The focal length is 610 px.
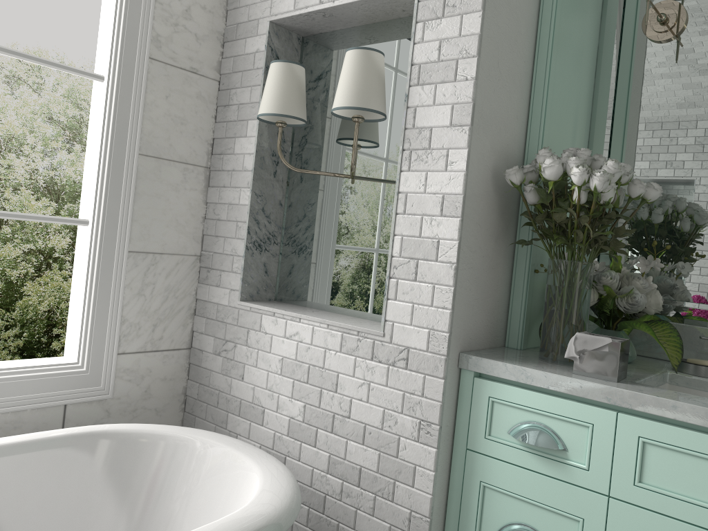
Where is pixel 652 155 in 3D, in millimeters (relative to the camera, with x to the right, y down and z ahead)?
(1068, -300, 2192)

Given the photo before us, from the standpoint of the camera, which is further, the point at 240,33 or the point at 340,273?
the point at 240,33

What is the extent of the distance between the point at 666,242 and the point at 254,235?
4.93ft

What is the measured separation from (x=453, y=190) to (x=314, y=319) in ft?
2.20

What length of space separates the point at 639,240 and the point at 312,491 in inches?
56.7

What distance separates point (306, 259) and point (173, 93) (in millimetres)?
828

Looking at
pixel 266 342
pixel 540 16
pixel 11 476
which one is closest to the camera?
pixel 11 476

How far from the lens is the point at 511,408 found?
67.4 inches

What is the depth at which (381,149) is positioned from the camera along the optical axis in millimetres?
2204

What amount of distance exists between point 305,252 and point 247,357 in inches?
18.0

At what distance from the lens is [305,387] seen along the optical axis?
211 cm

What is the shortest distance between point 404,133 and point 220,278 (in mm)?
997

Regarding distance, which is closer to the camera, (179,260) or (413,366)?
(413,366)

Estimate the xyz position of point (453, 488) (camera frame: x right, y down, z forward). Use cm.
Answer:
(29, 73, 181)

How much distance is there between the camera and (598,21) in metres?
2.31

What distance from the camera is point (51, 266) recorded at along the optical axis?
23.3 ft

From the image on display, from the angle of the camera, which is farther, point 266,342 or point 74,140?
point 74,140

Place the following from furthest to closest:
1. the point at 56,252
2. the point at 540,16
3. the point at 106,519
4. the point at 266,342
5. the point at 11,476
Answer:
1. the point at 56,252
2. the point at 266,342
3. the point at 540,16
4. the point at 106,519
5. the point at 11,476

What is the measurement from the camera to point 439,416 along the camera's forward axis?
176 centimetres

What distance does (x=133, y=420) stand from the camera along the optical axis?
236cm

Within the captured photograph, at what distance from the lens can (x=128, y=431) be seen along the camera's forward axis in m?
1.97

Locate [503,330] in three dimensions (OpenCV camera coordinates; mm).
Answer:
(496, 300, 2030)

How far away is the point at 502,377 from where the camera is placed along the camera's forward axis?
5.65 ft
